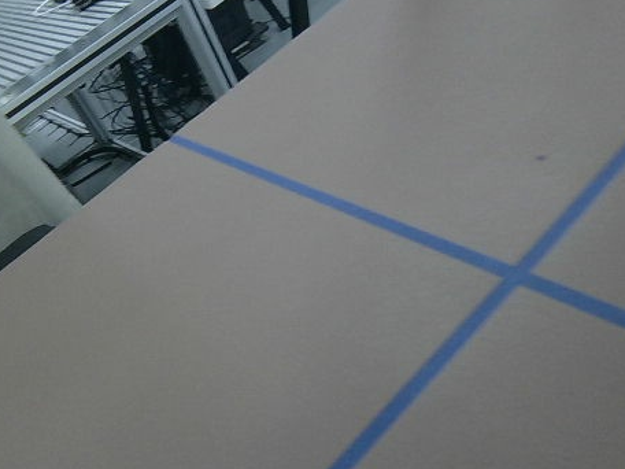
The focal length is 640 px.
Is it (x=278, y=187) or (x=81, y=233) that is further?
(x=81, y=233)

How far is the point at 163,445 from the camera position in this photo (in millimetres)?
361

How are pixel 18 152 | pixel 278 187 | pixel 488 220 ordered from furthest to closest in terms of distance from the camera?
pixel 18 152
pixel 278 187
pixel 488 220

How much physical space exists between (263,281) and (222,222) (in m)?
0.085

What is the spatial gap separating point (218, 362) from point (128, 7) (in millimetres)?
967

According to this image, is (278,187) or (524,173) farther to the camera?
(278,187)

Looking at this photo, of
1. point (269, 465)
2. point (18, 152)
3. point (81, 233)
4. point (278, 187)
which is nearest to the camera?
point (269, 465)

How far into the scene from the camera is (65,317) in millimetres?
481

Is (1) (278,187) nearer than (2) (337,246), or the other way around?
(2) (337,246)

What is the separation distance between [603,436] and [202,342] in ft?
0.769

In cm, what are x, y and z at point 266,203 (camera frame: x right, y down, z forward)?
(-3.6, -2.4, 49.0)

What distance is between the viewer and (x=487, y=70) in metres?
0.510

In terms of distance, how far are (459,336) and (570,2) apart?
1.122 feet

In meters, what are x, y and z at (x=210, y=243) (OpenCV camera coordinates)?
(-0.078, 0.007, 0.481)

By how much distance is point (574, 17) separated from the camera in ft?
1.708

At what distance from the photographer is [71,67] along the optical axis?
3.712ft

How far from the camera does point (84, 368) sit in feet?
1.416

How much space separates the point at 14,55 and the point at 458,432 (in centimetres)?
117.9

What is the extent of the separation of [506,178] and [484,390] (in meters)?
0.154

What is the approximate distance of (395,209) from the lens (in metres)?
0.433

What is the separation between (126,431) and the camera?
1.240 feet

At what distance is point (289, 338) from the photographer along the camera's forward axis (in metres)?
0.384

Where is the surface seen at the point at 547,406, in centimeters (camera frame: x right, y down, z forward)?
(10.8, 7.9, 30.0)
